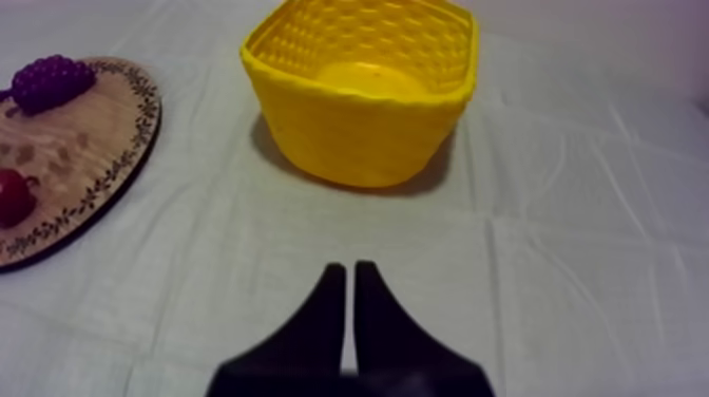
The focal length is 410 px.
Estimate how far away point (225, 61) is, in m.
0.444
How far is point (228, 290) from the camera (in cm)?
27.0
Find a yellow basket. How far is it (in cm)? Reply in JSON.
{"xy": [359, 143], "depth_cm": 29.0}
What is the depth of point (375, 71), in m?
0.455
